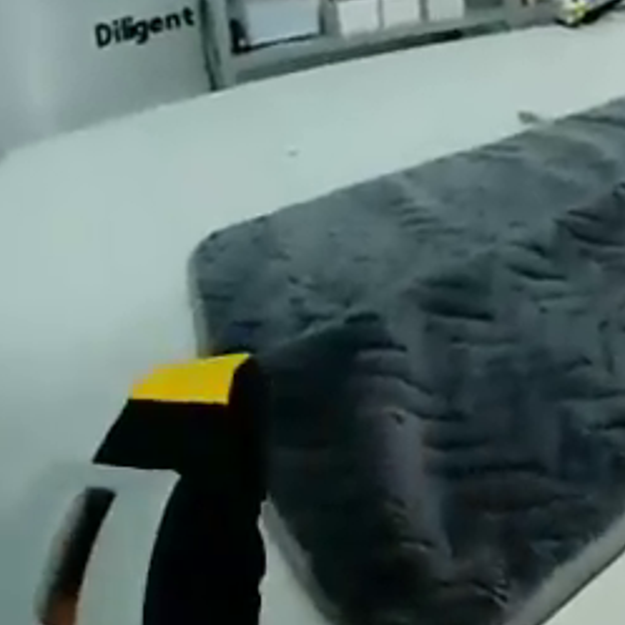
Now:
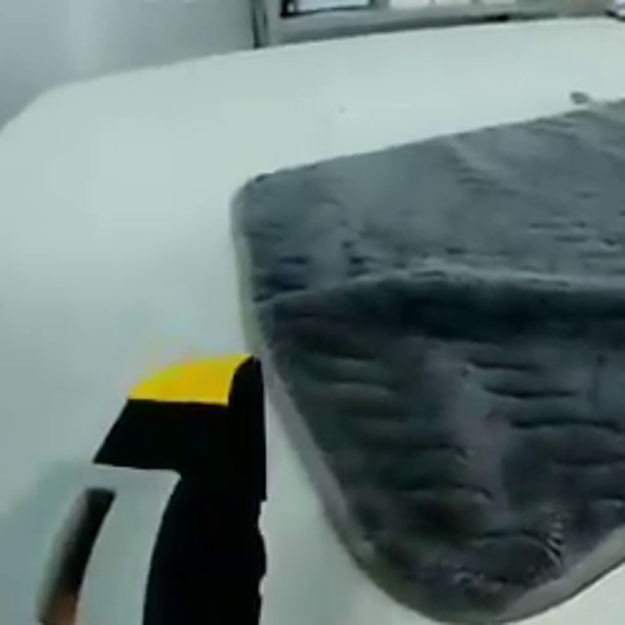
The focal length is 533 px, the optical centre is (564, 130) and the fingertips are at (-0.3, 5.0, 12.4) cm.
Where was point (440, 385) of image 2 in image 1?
[383, 439]
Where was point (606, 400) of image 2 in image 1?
[536, 440]
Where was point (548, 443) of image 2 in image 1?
[482, 490]
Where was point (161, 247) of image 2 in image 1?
[126, 315]
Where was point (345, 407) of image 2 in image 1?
[297, 471]
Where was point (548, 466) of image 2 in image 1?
[483, 515]
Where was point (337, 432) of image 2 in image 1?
[292, 497]
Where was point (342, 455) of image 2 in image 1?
[298, 519]
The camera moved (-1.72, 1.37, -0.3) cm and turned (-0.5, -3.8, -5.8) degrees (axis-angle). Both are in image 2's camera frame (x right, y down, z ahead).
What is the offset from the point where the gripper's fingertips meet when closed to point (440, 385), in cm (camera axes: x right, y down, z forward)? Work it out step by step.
Match in image 1: (383, 439)
Lens distortion: too large to triangulate
Estimated depth: about 16.5 cm
Right of the camera: about -4.3 cm
Down from the camera: about 8.8 cm
Offset = (right, down, depth) - fingertips = (-4.3, 8.8, 16.5) - (-0.3, 5.0, 12.4) = (-4.0, 3.8, 4.1) cm
Between the fingers? no
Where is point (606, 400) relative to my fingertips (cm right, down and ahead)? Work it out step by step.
Match in image 1: (536, 440)
Lens distortion: too large to triangulate
Estimated depth: about 16.2 cm
Right of the camera: about 1.4 cm
Down from the camera: about 9.0 cm
Offset = (right, down, depth) - fingertips = (1.4, 9.0, 16.2) - (-0.3, 5.0, 12.4) = (1.7, 4.0, 3.8) cm
Between the fingers? no
